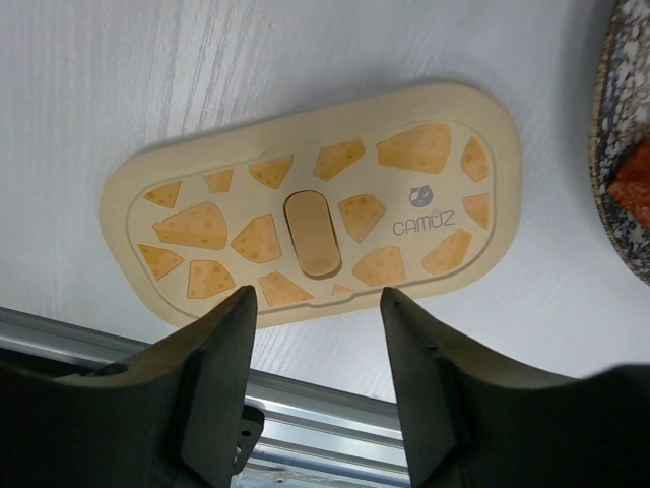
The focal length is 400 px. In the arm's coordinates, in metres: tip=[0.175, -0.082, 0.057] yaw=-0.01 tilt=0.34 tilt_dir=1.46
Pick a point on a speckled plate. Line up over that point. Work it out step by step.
Speckled plate: pixel (622, 111)
Where the gripper would land: (319, 246)
Gap right in the image ≈ 0.116 m
Gap up in the image ≈ 0.063 m
Image right, in the arm's axes = (cos(yaw), sin(yaw)) = (cos(-0.01), sin(-0.01)) = (1.000, -0.010)
Image up, in the arm's axes = (-sin(yaw), cos(yaw)) = (0.010, 1.000)
Move = gap right · image right + gap up · image up = 0.116 · (1.000, -0.010) + 0.063 · (0.010, 1.000) = (0.117, 0.062) m
New position = tip + move = (0.175, -0.082) + (0.117, 0.062) = (0.292, -0.020) m
Distance to move = √(0.117² + 0.062²) = 0.132 m
Lined up to begin with (within 0.02 m)? 0.132 ≥ 0.02, so no
